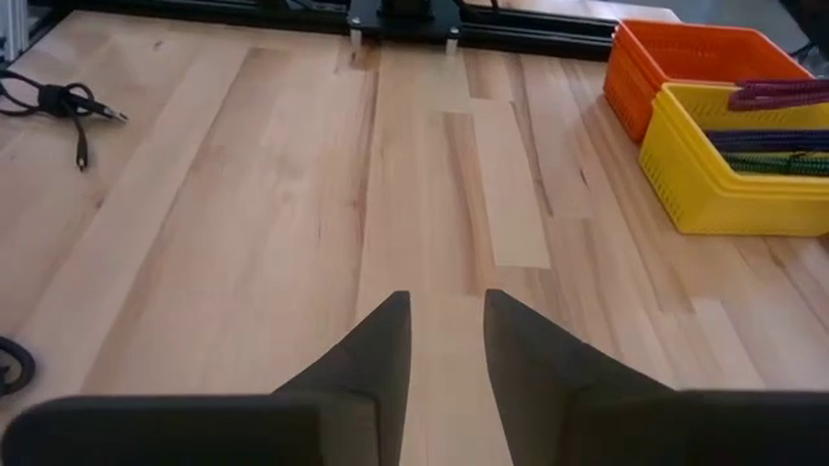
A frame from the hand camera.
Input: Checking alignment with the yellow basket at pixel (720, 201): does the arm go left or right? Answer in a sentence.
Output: I'm going with right.
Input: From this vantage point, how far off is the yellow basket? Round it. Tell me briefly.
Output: Close to 11in.
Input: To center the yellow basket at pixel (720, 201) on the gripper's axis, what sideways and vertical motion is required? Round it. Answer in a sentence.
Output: You'd move 8in right and 1in down.
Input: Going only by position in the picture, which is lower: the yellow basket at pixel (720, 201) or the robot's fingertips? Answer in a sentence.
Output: In the picture, the robot's fingertips appear lower than the yellow basket at pixel (720, 201).
